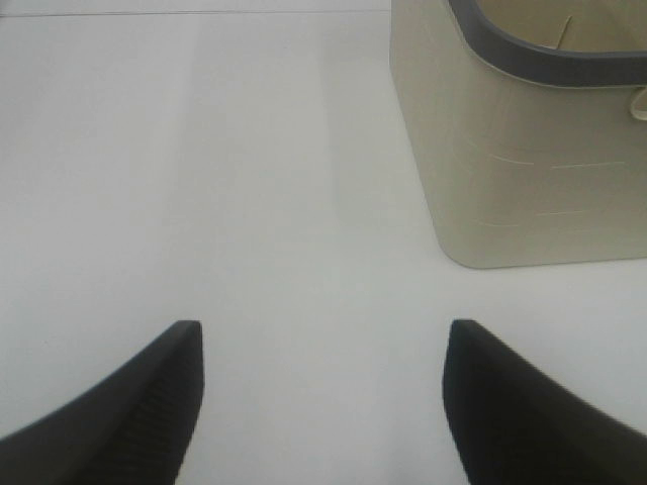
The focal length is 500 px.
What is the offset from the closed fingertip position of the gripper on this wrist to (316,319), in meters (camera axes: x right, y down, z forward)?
(-0.005, 0.041, 0.262)

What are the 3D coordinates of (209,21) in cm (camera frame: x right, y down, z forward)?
(-14.7, -26.3, 65.7)

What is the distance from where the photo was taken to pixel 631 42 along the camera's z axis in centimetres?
43.6

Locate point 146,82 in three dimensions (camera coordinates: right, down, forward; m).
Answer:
(-0.201, -0.162, 0.577)

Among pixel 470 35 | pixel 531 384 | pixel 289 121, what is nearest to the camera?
pixel 531 384

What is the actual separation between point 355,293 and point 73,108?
1.234 ft

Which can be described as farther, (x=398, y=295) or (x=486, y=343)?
(x=398, y=295)

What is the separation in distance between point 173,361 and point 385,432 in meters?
0.266

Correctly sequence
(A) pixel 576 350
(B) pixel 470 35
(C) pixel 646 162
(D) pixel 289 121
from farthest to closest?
1. (D) pixel 289 121
2. (A) pixel 576 350
3. (C) pixel 646 162
4. (B) pixel 470 35

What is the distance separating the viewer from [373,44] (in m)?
0.619

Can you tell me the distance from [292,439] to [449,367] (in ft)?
0.794

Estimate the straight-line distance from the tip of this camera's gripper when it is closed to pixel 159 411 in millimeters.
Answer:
42

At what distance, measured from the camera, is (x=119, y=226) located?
44.3 centimetres

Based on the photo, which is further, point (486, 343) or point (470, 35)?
point (470, 35)

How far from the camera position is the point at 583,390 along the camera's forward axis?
34.5 centimetres

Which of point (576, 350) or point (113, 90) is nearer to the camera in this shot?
point (576, 350)

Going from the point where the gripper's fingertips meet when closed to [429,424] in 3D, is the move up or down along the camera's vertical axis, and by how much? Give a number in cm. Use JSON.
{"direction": "down", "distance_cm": 9.9}

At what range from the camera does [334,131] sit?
1.701 ft

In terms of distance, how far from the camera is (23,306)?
1.297 ft

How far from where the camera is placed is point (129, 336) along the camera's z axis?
37.7cm

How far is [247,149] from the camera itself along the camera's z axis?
504 millimetres

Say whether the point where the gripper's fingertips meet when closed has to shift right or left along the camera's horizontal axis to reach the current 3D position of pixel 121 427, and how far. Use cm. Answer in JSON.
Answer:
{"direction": "left", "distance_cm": 3.0}

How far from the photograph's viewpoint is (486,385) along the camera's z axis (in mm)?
96

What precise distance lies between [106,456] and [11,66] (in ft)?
2.184

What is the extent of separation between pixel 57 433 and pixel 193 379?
3.9 cm

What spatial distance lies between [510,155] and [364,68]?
1.062 ft

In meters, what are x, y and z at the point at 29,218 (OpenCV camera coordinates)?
(-0.259, -0.006, 0.451)
